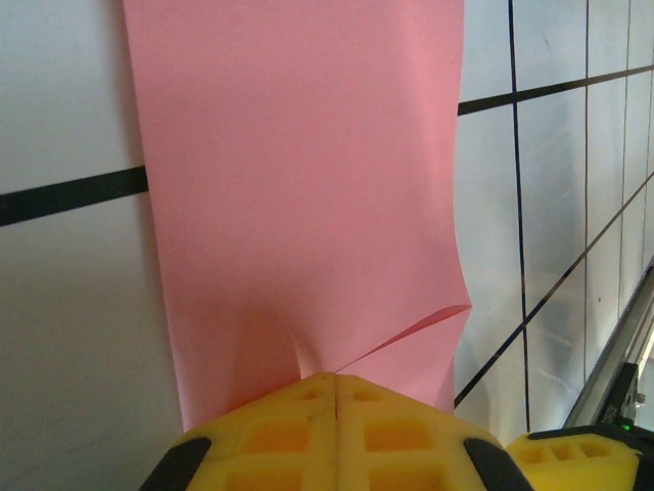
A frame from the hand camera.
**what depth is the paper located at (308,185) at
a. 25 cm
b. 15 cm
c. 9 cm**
c

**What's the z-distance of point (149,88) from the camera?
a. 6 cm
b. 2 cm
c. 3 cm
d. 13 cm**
a

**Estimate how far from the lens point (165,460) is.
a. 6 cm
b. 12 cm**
a

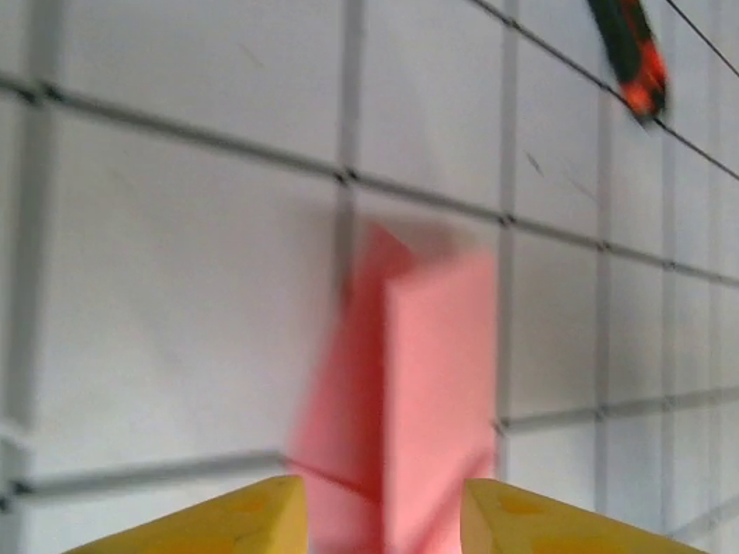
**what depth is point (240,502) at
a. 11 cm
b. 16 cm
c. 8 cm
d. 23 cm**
c

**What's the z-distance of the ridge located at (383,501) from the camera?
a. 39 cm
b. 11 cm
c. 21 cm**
c

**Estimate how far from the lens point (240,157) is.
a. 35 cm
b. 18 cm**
b

